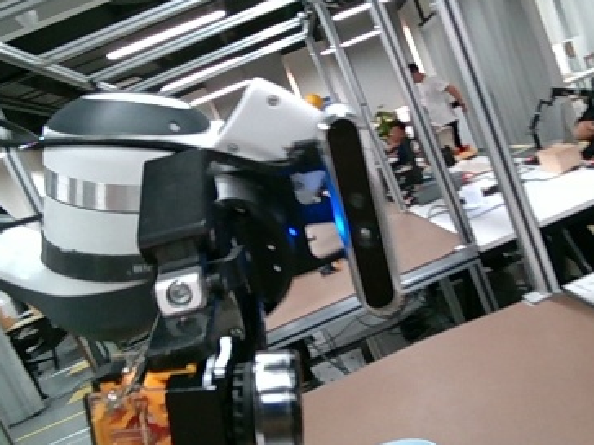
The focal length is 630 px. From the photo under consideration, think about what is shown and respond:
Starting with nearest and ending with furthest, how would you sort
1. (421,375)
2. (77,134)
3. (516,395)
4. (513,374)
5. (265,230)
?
(265,230) < (77,134) < (516,395) < (513,374) < (421,375)

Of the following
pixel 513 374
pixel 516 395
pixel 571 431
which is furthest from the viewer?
pixel 513 374

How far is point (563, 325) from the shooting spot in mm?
1122

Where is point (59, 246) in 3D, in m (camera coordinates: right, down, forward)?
(-0.146, 0.016, 0.406)

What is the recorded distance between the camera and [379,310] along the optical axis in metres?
0.35

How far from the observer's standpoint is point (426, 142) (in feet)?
6.55

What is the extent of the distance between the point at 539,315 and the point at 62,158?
3.458 feet

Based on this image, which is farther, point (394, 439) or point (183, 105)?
point (394, 439)

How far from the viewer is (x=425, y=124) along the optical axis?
198.3 centimetres

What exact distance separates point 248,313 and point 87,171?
13.0 cm

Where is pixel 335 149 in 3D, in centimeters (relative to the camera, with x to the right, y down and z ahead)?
(2.1, -3.8, 33.3)

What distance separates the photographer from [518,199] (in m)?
1.27

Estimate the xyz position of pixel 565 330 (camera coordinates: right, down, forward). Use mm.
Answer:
(487, 196, 1096)

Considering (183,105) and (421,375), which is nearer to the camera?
(183,105)

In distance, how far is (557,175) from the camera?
8.301 feet

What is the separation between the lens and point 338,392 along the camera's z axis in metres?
1.27

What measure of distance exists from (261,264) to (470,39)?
3.297 feet

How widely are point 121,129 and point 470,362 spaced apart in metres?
0.92

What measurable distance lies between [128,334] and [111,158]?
116mm

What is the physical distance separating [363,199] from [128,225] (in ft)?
0.48

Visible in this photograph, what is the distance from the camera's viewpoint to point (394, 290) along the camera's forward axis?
34.3 cm

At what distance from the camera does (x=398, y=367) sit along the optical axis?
126.5 centimetres

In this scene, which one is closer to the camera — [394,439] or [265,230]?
[265,230]
